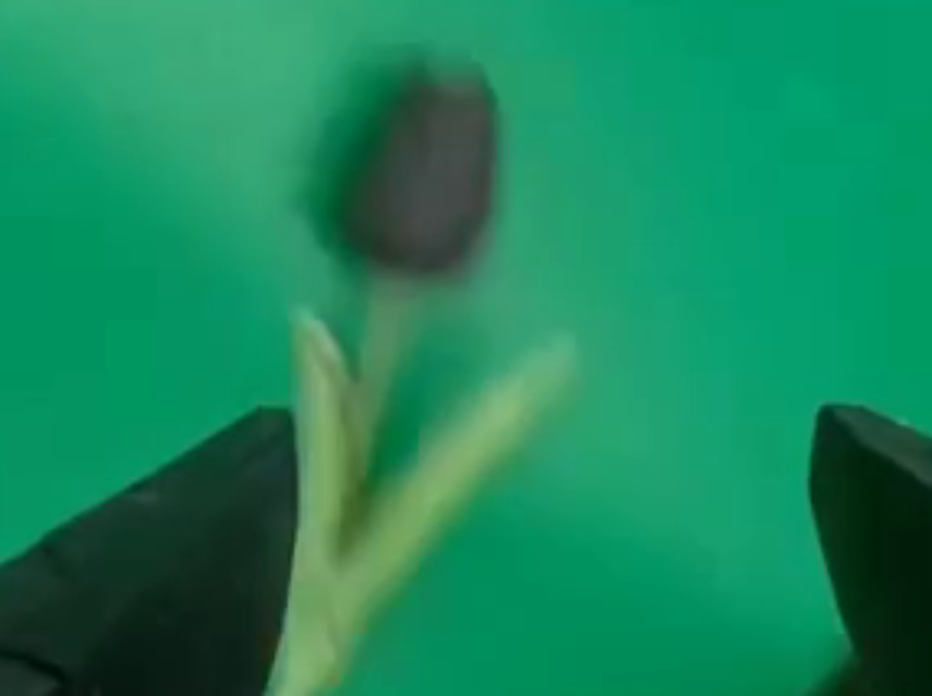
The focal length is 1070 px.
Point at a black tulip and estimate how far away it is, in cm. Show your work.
Location: (416, 210)
Edges: (420, 73), (420, 276)
Apparent size = 276 − 73 = 203 px
Actual size ≈ 4.7 cm
Depth = focal length × actual size / apparent size = 1070 × 4.7 / 203 = 24.8 cm
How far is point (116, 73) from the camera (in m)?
0.226
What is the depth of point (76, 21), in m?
0.222
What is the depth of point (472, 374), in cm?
26.6
